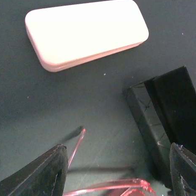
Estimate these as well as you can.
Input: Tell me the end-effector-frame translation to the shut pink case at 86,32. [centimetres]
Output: 4.2 left; 5.5 up; 14.8 forward
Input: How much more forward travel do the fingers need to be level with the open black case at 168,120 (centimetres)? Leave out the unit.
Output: 13.2
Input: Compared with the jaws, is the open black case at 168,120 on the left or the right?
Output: right
